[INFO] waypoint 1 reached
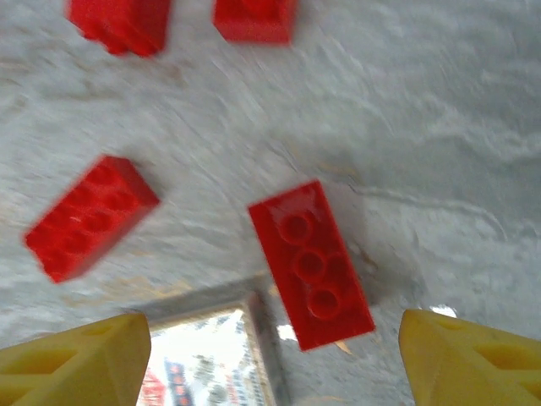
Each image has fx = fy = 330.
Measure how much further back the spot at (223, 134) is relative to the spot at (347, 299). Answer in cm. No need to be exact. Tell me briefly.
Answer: The gap is 3 cm.
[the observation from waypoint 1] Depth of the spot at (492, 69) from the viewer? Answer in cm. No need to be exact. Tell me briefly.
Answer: The camera is 14 cm from the spot at (492, 69).
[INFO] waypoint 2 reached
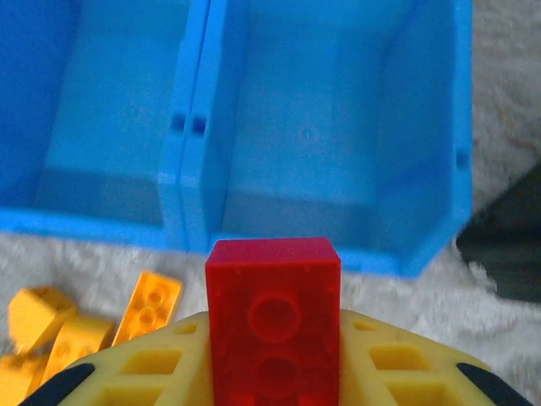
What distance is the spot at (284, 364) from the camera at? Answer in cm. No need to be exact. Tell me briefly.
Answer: About 7 cm.
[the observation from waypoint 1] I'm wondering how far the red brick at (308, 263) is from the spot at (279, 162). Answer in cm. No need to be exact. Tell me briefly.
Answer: I get 5 cm.
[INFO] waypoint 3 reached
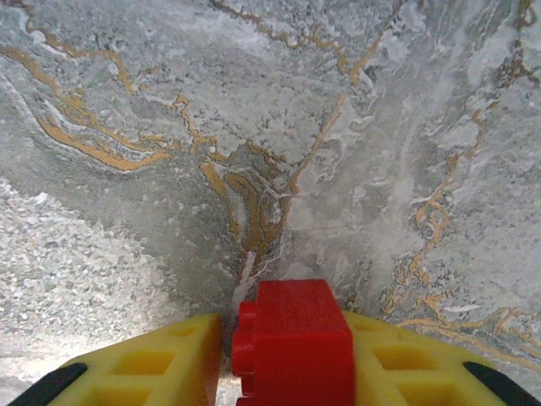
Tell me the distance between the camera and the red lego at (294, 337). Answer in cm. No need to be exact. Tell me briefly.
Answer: Looks like 7 cm.
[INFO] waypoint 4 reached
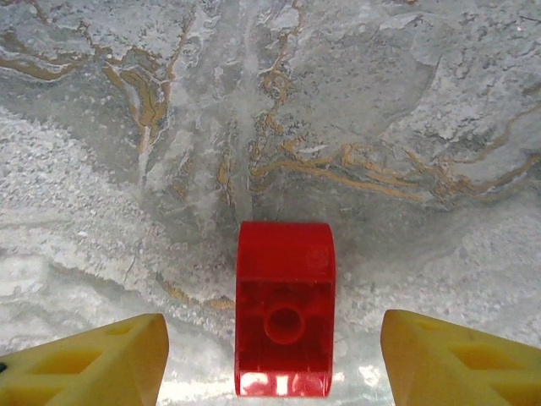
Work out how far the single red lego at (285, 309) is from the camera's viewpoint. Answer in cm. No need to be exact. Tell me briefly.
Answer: It's roughly 10 cm from the lens.
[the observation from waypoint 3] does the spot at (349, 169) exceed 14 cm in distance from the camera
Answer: No
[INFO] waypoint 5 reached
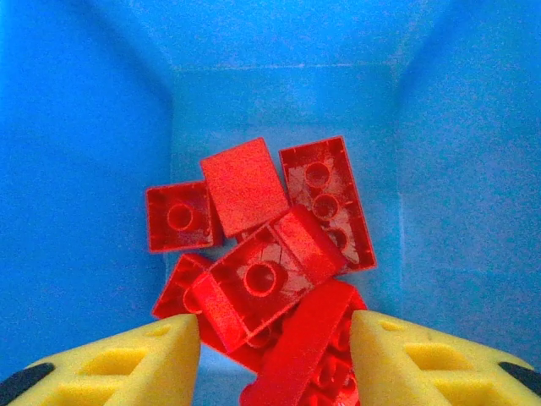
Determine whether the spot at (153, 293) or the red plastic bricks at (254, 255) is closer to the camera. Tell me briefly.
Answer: That's the red plastic bricks at (254, 255).
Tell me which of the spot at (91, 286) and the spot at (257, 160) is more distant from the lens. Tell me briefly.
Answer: My answer is the spot at (257, 160).
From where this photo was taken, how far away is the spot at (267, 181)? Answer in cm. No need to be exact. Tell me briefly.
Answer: It's about 15 cm away.
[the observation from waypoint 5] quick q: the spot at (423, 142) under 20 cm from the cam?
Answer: Yes
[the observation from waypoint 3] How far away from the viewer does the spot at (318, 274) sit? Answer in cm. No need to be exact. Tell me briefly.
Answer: The camera is 9 cm from the spot at (318, 274).
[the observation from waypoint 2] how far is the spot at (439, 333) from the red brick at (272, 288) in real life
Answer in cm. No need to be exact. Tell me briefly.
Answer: approx 26 cm
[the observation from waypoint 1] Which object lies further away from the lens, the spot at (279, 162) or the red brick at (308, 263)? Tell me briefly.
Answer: The spot at (279, 162) lies farther out.
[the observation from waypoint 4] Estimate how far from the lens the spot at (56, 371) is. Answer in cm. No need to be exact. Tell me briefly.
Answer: Its depth is about 7 cm.
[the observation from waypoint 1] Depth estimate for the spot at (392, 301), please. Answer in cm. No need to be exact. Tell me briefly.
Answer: The spot at (392, 301) sits about 15 cm away.
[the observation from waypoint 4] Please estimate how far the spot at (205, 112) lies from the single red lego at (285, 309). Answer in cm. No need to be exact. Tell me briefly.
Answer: 8 cm or so.
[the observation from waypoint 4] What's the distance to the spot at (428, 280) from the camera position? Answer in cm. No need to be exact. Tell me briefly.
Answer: 13 cm from the camera.
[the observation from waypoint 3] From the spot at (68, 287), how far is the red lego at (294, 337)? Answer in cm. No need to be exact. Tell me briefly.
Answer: Just about 7 cm.
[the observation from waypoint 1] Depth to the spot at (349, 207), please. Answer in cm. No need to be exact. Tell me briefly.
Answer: That's 15 cm.
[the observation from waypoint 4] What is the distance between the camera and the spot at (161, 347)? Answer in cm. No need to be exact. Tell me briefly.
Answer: I'd estimate 9 cm.
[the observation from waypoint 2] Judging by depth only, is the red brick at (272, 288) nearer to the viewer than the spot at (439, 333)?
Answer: Yes
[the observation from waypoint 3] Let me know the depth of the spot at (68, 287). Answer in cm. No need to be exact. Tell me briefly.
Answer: It's 9 cm away.
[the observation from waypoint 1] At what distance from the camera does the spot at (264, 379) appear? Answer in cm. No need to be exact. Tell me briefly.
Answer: I'd say 15 cm.
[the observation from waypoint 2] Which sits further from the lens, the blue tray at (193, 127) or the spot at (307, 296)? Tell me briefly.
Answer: My answer is the blue tray at (193, 127).
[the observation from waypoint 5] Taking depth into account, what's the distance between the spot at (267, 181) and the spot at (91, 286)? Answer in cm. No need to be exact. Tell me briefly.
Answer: Close to 8 cm.
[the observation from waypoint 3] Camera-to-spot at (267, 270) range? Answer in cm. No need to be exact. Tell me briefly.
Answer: The depth is 9 cm.
